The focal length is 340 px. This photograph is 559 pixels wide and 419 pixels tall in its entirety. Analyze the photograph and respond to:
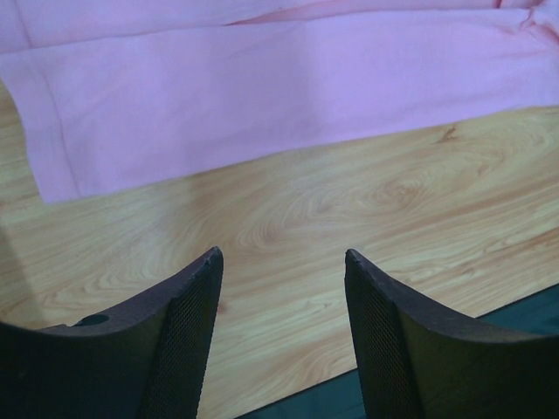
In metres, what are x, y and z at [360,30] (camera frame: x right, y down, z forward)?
(0.061, -0.147, 0.275)

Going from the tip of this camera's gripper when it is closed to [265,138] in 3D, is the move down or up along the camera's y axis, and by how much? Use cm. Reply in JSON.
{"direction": "up", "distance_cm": 8.0}

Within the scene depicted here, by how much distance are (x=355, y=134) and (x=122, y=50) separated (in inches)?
7.52

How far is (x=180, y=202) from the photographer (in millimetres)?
272

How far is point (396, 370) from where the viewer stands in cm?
8.1

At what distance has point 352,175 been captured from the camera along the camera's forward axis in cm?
30.2

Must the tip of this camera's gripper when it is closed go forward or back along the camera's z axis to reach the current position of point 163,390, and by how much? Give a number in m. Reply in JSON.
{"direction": "back", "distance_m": 0.071}

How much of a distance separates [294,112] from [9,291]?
10.25 inches

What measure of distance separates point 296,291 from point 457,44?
0.864ft

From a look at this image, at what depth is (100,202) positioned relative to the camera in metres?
0.258

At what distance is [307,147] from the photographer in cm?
28.7

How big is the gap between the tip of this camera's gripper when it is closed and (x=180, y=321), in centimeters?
6.6

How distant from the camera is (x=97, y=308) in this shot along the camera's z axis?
27.3 centimetres

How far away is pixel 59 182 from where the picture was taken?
9.38 inches

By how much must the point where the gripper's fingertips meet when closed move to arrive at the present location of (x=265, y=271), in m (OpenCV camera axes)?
(-0.017, 0.032, 0.152)

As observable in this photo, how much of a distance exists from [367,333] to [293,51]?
9.04 inches

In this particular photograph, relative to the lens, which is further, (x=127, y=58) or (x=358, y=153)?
(x=358, y=153)

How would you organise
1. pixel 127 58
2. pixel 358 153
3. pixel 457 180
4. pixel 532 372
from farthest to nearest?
pixel 457 180 → pixel 358 153 → pixel 127 58 → pixel 532 372

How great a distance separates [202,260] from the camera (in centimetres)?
12.8

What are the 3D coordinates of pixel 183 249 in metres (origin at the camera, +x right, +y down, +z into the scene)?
(-0.084, 0.031, 0.280)

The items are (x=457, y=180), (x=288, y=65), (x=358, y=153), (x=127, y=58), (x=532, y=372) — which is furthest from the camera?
(x=457, y=180)

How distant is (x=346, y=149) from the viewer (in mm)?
296

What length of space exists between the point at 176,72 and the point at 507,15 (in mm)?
294

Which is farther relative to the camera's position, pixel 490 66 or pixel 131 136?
pixel 490 66

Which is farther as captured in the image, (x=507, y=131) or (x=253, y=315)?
(x=507, y=131)

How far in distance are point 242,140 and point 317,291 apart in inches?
5.99

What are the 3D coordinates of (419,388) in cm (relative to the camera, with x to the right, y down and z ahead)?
(2.7, 3.5, 6.7)
